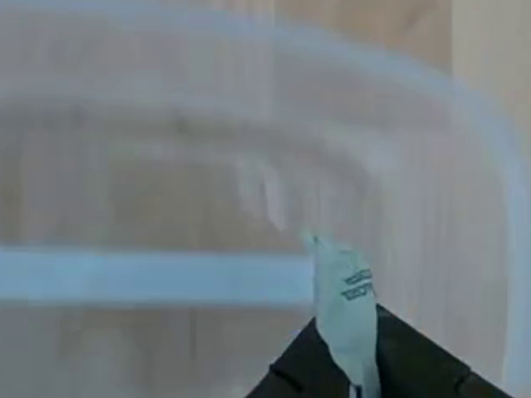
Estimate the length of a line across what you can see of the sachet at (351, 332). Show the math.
Physical span ≈ 1.0 cm
Edge pixels: (319, 336), (376, 330)
Span in pixels = sqrt((376 - 319)^2 + (336 - 330)^2) = 57 px
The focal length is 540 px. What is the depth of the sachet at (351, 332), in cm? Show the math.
Distance = focal length * physical span / span in pixels = 540 * 1.0 / 57 = 9.5 cm
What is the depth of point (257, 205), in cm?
13.3
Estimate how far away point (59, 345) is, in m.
0.124
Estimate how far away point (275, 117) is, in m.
0.133
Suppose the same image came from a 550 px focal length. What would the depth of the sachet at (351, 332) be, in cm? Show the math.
Distance = focal length * physical span / span in pixels = 550 * 1.0 / 57 = 9.6 cm
